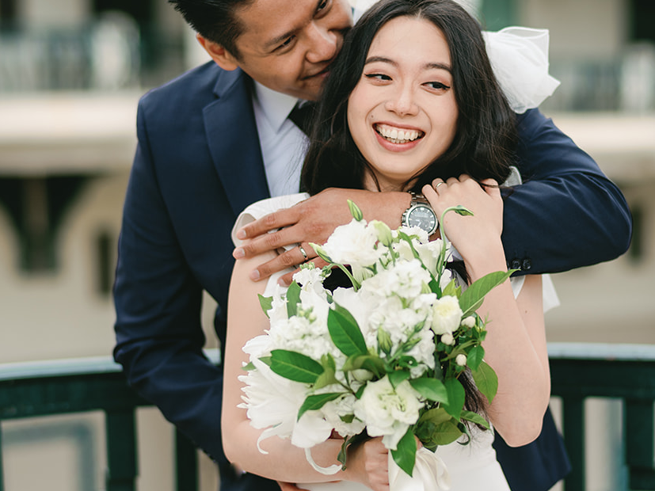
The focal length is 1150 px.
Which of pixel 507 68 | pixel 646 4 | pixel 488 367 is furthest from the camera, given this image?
pixel 646 4

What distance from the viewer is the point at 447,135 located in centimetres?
171

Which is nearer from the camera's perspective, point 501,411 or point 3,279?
point 501,411

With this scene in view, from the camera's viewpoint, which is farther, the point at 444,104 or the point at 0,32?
the point at 0,32

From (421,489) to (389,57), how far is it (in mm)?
646

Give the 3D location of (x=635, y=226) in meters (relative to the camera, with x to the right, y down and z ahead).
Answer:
(3.39, -0.21, 12.44)

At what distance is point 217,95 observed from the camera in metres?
1.99

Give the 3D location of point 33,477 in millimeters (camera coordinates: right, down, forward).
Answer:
(-2679, 2127, 10616)

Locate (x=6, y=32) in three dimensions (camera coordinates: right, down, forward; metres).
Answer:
(-2.68, -1.78, 9.83)

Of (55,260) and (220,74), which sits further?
(55,260)

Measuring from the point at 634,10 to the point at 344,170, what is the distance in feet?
36.3

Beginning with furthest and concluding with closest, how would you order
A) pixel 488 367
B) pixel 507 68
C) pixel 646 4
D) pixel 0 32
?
pixel 646 4, pixel 0 32, pixel 507 68, pixel 488 367

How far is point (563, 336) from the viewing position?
38.6 feet

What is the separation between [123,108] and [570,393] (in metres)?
7.67

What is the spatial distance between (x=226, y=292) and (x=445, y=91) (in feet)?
1.71

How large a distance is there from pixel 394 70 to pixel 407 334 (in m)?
0.47

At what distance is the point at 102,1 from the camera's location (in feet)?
36.0

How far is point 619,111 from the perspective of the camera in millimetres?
10833

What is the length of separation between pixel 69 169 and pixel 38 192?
897 millimetres

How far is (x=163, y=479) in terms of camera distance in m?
11.0

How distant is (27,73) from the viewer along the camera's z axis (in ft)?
32.3

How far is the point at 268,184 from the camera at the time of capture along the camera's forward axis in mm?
1937

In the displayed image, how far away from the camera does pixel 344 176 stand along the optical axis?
180cm
